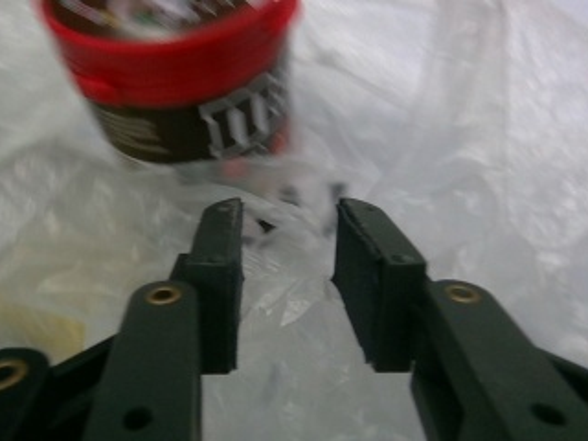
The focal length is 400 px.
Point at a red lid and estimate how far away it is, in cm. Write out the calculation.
Position in the image: (180, 70)
Opposite edges: (61, 53), (280, 53)
Apparent span = 280 − 61 = 219 px
True span ≈ 5.1 cm
Distance from the camera = focal length × true span ÷ apparent span = 400 × 5.1 ÷ 219 = 9.3 cm
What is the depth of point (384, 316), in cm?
7.2
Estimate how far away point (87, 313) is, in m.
0.113
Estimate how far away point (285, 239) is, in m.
0.124
